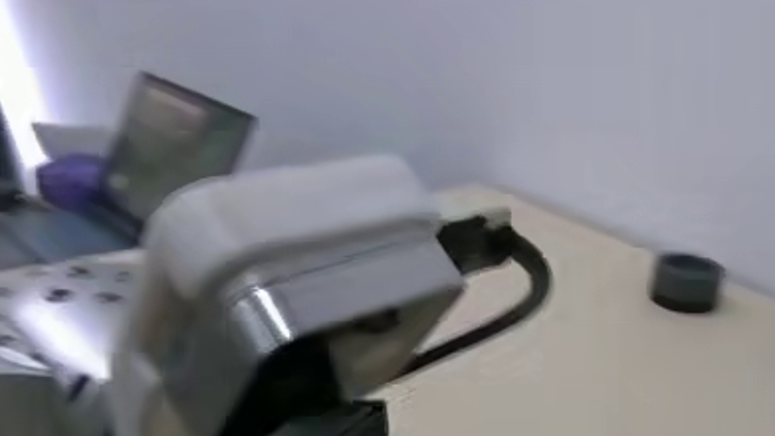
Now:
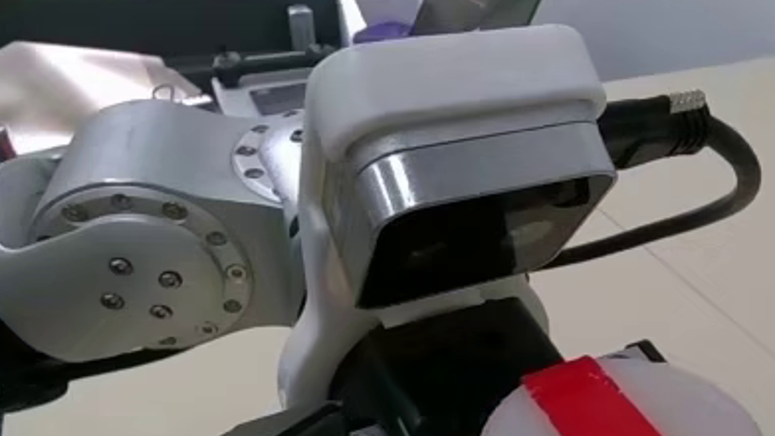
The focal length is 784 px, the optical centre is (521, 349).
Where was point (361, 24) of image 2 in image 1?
[41, 157]
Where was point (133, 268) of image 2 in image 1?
out of view
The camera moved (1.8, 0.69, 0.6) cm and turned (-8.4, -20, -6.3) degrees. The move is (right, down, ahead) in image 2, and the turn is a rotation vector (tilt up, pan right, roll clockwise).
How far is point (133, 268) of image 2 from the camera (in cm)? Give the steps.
In image 1: out of view, so can't triangulate
Depth ≈ 20.0 cm
